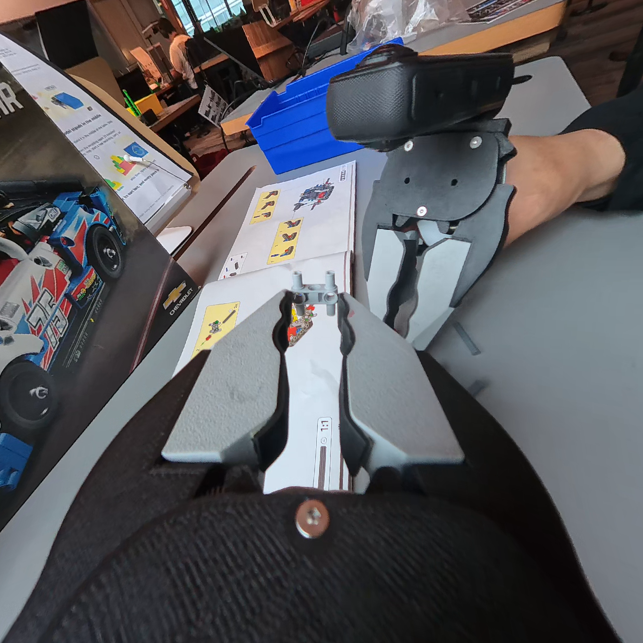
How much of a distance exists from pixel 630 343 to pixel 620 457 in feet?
0.256

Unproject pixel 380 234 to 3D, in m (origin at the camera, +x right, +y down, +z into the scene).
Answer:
(0.043, -0.063, 0.207)

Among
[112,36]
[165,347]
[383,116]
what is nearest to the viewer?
[383,116]

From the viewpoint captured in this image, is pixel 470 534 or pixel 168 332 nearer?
pixel 470 534

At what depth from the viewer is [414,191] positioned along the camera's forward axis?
18.2 centimetres

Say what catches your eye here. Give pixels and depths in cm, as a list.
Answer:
- open instruction booklet (307,217): 41.8 cm
- blue bin (296,130): 50.3 cm

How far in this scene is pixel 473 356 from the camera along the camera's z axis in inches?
8.42

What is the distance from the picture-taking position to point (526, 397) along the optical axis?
186mm

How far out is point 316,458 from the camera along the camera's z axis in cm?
20.2

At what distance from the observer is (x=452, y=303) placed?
181mm

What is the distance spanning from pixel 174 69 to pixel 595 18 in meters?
4.811

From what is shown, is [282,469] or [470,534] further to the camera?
[282,469]

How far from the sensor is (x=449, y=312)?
0.610 feet

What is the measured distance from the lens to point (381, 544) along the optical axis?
47 mm

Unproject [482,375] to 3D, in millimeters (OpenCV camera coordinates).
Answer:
(114, 38, 204)

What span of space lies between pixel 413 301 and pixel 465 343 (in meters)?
0.061

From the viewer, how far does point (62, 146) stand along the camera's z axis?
9.88 inches

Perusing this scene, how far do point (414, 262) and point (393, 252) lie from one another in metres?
0.022
